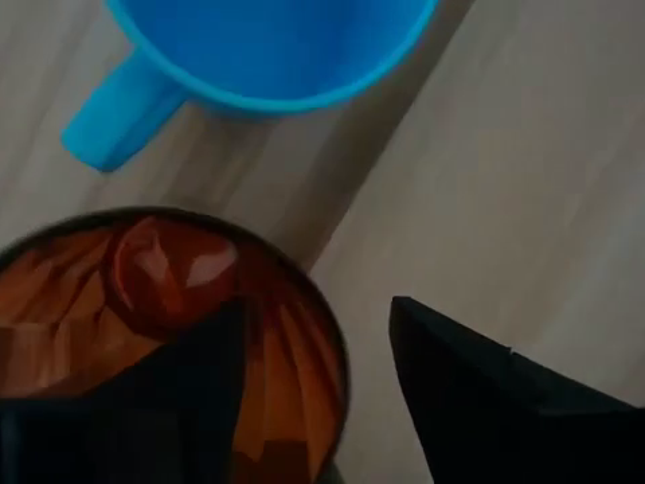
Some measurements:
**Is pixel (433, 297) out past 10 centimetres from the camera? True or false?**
True.

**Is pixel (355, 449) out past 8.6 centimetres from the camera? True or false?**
True.

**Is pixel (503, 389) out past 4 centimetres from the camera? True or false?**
True.

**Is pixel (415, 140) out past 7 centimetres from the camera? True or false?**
True.

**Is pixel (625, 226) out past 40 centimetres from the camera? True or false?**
False.

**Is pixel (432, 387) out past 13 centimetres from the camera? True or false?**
False.

